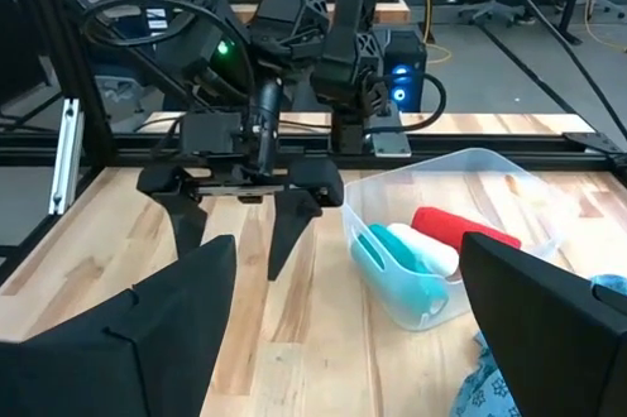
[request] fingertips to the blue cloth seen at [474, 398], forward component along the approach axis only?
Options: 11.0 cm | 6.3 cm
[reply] 11.0 cm
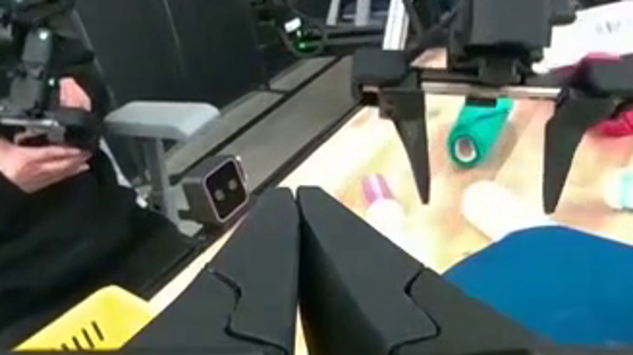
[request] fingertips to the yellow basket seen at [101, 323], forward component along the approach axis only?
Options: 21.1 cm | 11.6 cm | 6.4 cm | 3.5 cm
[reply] 21.1 cm
